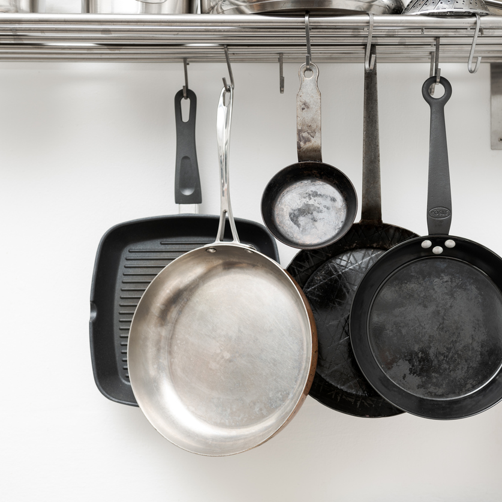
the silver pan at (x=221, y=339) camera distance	80 cm.
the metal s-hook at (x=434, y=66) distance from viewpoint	78 cm.
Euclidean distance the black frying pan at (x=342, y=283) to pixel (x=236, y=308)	15 cm.
